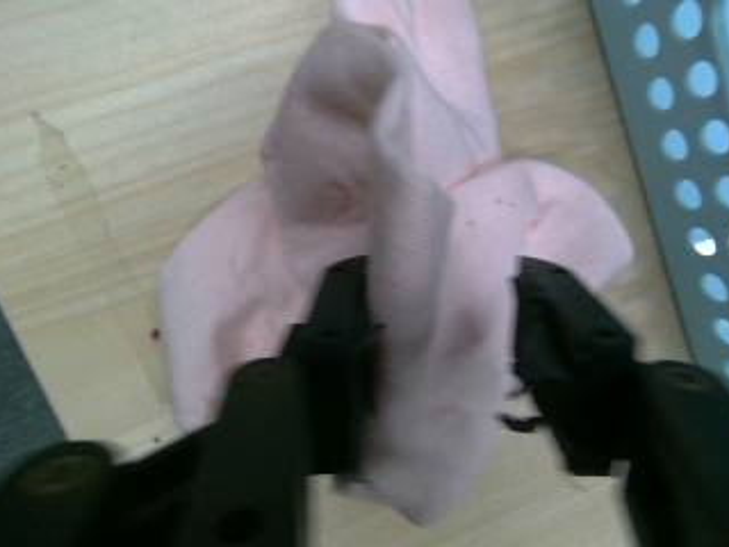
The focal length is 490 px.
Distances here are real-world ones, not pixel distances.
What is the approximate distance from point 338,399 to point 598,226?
0.326ft

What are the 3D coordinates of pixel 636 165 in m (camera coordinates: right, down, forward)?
(0.090, -0.036, 0.157)

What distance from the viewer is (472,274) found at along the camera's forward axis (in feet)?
0.32

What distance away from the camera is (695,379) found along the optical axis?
0.07 meters

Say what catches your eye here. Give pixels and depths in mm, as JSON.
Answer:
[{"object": "crumpled pale pink cloth", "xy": [408, 263], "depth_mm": 87}]

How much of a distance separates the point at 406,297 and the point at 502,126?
3.53 inches

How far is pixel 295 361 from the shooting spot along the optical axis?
0.246 feet

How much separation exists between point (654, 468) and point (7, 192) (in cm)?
16.4

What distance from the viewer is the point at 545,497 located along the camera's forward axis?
6.64 inches

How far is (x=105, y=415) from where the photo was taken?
150mm

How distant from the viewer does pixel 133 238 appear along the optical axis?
145 mm

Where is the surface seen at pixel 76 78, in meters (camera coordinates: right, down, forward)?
(-0.078, -0.053, 0.139)

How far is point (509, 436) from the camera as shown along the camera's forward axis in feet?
0.54

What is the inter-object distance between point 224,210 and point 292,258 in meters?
0.02

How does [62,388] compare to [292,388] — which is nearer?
[292,388]

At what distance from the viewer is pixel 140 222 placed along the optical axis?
0.476ft

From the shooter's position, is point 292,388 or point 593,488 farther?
point 593,488
